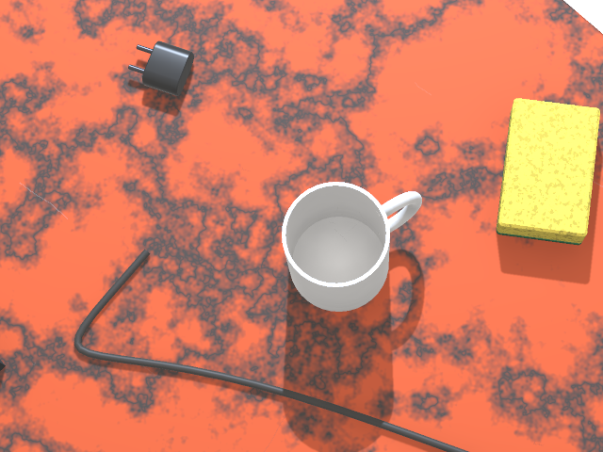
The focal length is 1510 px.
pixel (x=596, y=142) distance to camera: 4.0 feet.
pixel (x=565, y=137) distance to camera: 4.0 feet.
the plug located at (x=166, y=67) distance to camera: 4.2 feet.
